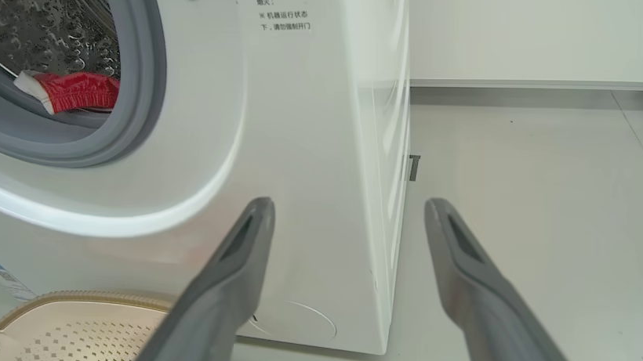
Does point (630,108) or point (350,240) sit farther from the camera? Use a full sentence. Answer: Ranking point (630,108) and point (350,240) by depth, the farther comes out as point (630,108).
Tell me the distance from the camera to point (96,333). Use centimeters. Roughly is fine. Use a full sentence. Answer: The camera sees point (96,333) at a depth of 50 cm.
What's the straight distance from point (85,8) over to point (344,275) (centimeters)? Roughly is fine. Use a full sentence. Answer: A string stretched from point (85,8) to point (344,275) would measure 53 cm.
Would point (85,8) be more than 30 cm from the camera in this shot? Answer: yep
